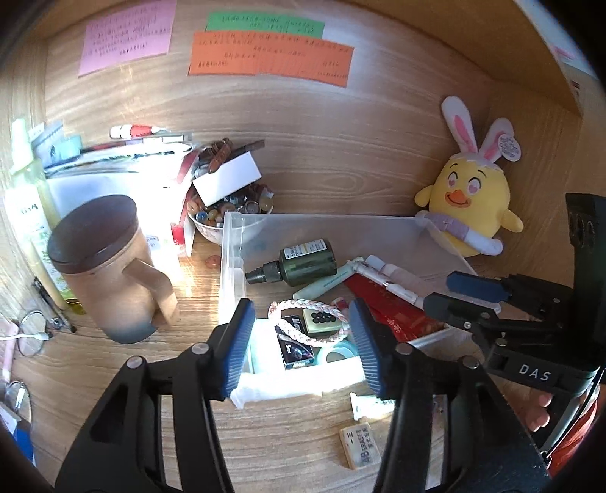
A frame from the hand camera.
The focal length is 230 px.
Query: Would the dark green bottle seen at (306, 261) be too wide for fingers opened to 2.3cm?
Result: Yes
Query: Take the mahjong tile seen at (322, 321) as the reference point: in the frame, is the yellow plush chick seen at (467, 204) up or down from it?
Result: Up
Query: Which side of the red packet seen at (398, 314) is the dark green bottle seen at (306, 261) on in the image, left or right?
Result: Left
Query: Work out the camera-relative left/right, up/down and forward/back move that takes the yellow plush chick seen at (467, 204) to the spot where the dark green bottle seen at (306, 261) is. (in cm)
Result: 25.0cm to the left / 7.8cm down / 6.2cm back
Query: Direction check: does moving the lidded brown mug seen at (110, 265) to the yellow plush chick seen at (467, 204) mean going left or right in the image?
Result: Right
Query: Which way along the image's horizontal axis does the yellow plush chick seen at (467, 204) need to go to meet the mahjong tile seen at (322, 321)? Reply with left or right.
Result: Left
Query: From where the camera sits, is the lidded brown mug seen at (110, 265) closer or farther than the yellow plush chick seen at (467, 204)?
Result: Closer
Query: Okay, so there's the red packet seen at (398, 314). Is the lidded brown mug seen at (110, 265) closer to the camera than that, or farther?
Result: Closer
